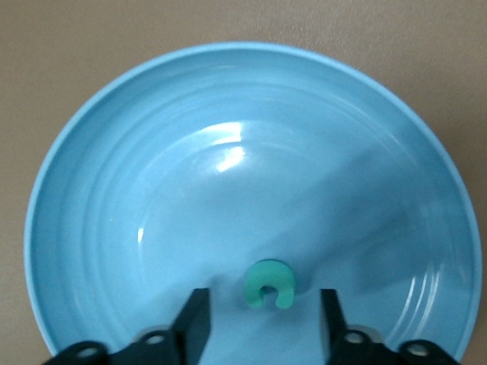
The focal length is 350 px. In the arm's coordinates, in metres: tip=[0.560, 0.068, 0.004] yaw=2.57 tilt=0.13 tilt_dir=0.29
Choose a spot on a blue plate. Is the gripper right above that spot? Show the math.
Blue plate: at (227, 156)
Where the gripper would land: (264, 304)
Offset right in the image ≈ -0.017 m
Offset up in the image ≈ 0.070 m
Image right, in the arm's axes = (cos(yaw), sin(yaw)) = (cos(2.57), sin(2.57)) = (-0.841, 0.541)
Image up, in the arm's axes = (-sin(yaw), cos(yaw)) = (-0.541, -0.841)
Move = offset right * image right + offset up * image up = -0.017 * (-0.841, 0.541) + 0.070 * (-0.541, -0.841) = (-0.024, -0.068) m
Goal = tip + move = (0.560, 0.068) + (-0.024, -0.068) = (0.536, 0.000) m
Distance to move = sqrt((-0.024)^2 + (-0.068)^2) = 0.072 m
Lined up (within 0.02 m)? 0.072 >= 0.02, so no
